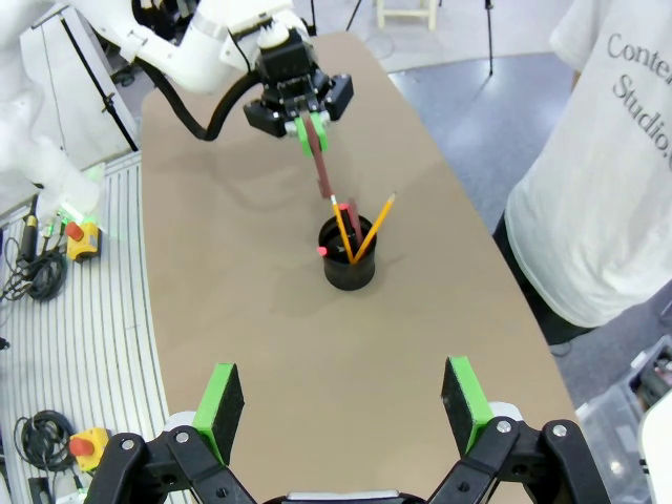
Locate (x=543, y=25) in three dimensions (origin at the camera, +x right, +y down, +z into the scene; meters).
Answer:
(1.779, -2.023, 2.490)

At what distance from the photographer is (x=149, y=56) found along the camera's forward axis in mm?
472

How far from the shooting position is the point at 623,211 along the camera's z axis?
42.7 cm

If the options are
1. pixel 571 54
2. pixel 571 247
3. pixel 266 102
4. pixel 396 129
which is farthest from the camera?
pixel 396 129

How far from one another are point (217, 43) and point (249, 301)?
1.315ft

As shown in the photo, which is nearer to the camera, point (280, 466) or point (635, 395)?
point (280, 466)

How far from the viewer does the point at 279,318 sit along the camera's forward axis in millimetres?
591

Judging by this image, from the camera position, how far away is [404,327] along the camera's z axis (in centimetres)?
57.1

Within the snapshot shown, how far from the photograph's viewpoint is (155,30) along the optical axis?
2341 mm

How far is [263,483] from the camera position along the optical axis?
482mm

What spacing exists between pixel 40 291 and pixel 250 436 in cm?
69.1

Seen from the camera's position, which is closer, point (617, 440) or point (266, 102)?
point (266, 102)

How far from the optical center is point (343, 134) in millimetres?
749

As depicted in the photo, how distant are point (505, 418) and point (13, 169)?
979mm

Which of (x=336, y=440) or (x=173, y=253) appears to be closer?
(x=336, y=440)

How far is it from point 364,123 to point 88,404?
0.854m

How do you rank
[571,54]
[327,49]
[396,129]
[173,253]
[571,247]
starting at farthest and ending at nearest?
1. [327,49]
2. [396,129]
3. [173,253]
4. [571,247]
5. [571,54]

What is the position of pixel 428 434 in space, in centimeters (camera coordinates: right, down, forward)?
(13.3, 24.7, 49.9)

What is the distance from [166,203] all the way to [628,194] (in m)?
0.797

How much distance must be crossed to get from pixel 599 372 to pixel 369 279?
140.8 centimetres

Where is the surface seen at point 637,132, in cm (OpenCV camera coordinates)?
(38.4, -16.4, 35.8)

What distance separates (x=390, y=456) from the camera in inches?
19.27

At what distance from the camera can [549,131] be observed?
1.951 metres
